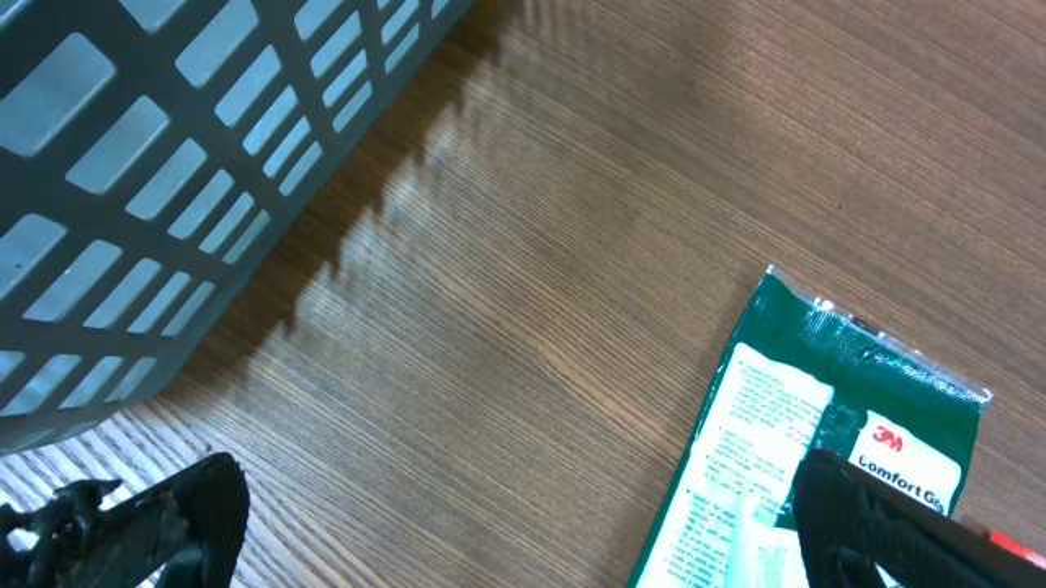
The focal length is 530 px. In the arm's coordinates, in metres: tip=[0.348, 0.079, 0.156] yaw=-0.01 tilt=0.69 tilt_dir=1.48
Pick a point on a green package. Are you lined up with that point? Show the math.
Green package: pixel (822, 384)
Spot straight below the gripper: (497, 441)
Offset right in the image ≈ 0.162 m
Offset up in the image ≈ 0.030 m
Image right, in the arm's axes = (cos(yaw), sin(yaw)) = (cos(-0.01), sin(-0.01)) = (1.000, -0.010)
Image up, in the arm's axes = (-sin(yaw), cos(yaw)) = (0.010, 1.000)
Move = offset right × image right + offset up × image up = 0.162 × (1.000, -0.010) + 0.030 × (0.010, 1.000) = (0.162, 0.028) m
New position = tip + move = (0.348, 0.079) + (0.162, 0.028) = (0.510, 0.107) m
Distance to move = √(0.162² + 0.028²) = 0.164 m
Lined up (within 0.02 m)? 0.164 ≥ 0.02, so no
